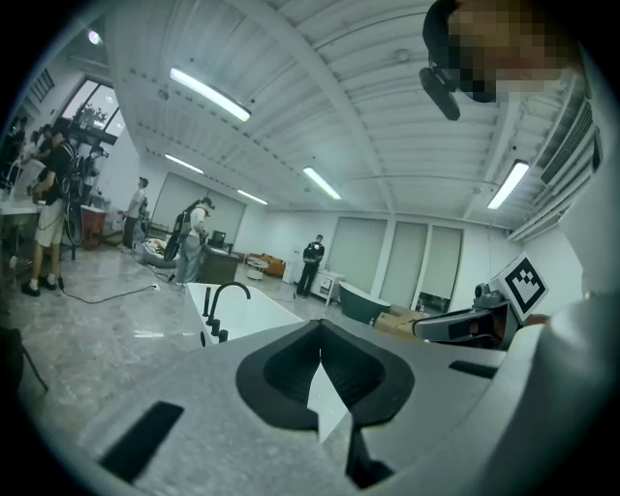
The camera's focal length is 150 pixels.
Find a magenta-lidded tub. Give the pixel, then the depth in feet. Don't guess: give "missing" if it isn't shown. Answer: missing
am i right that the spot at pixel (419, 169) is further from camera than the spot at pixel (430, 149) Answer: Yes
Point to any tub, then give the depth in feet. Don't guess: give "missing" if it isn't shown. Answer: (246, 315), 5 ft
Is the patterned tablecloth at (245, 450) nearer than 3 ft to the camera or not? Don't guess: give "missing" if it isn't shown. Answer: missing
